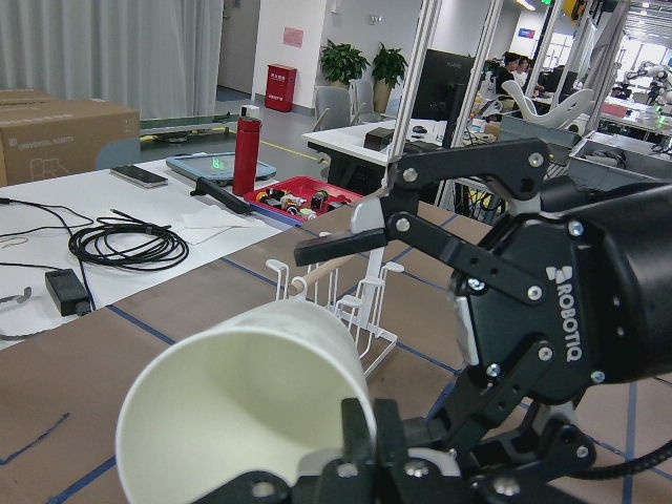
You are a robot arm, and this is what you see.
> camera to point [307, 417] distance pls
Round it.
Its depth is about 21 centimetres.
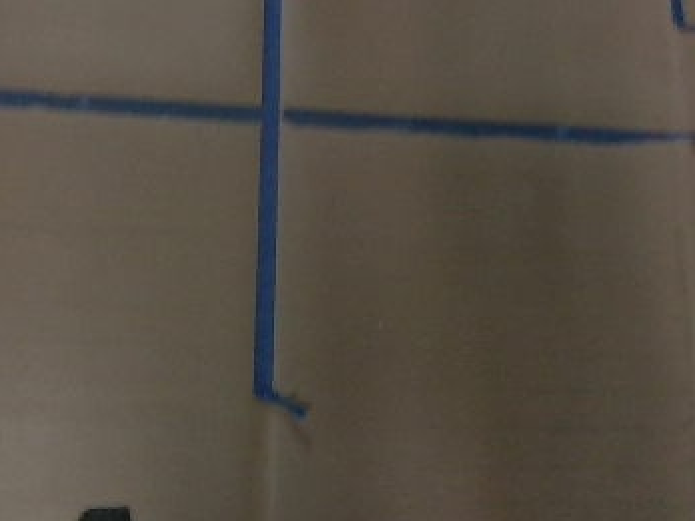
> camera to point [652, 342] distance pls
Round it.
Its depth is about 51 centimetres.
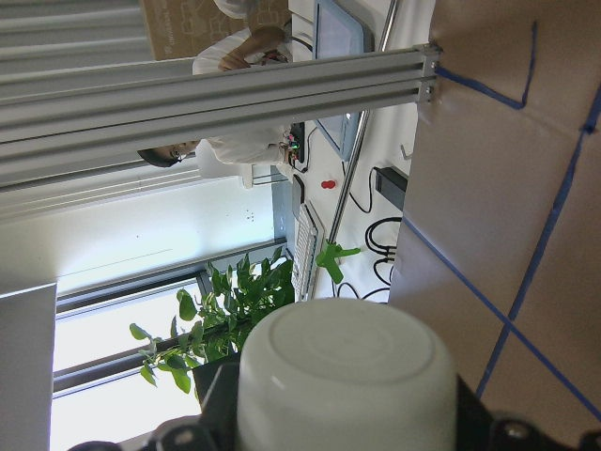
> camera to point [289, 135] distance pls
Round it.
Its depth is about 129 centimetres.
